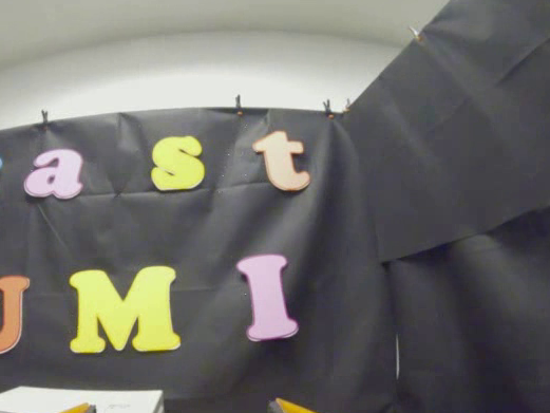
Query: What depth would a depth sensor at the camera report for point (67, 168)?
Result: 107.1 centimetres
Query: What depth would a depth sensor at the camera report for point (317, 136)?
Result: 138.7 centimetres
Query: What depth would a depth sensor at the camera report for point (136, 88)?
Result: 173.0 centimetres
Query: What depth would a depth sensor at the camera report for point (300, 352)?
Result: 98.6 centimetres
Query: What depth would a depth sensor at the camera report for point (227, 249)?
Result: 108.7 centimetres
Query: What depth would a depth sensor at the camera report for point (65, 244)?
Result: 95.4 centimetres
